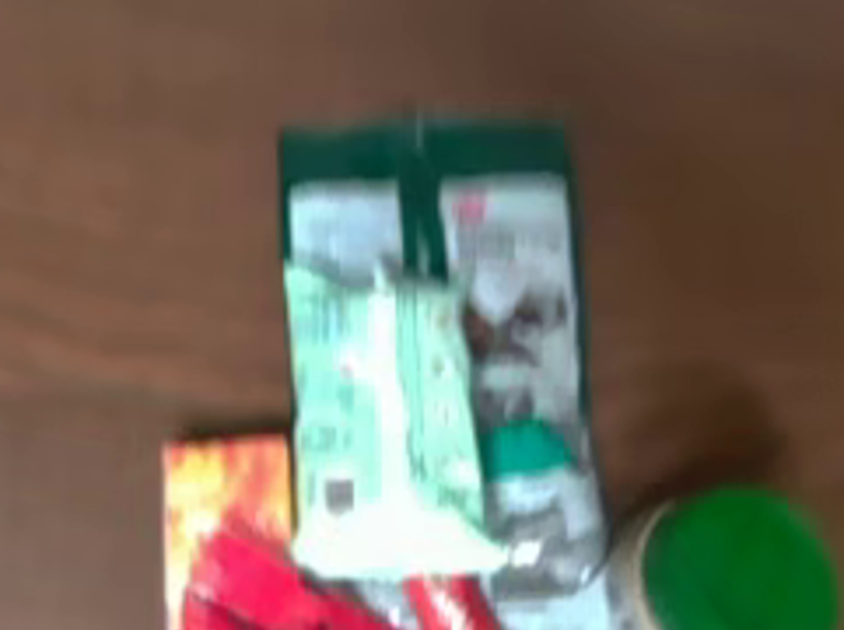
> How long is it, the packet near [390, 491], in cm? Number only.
11.9
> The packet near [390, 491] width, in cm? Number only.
7.3
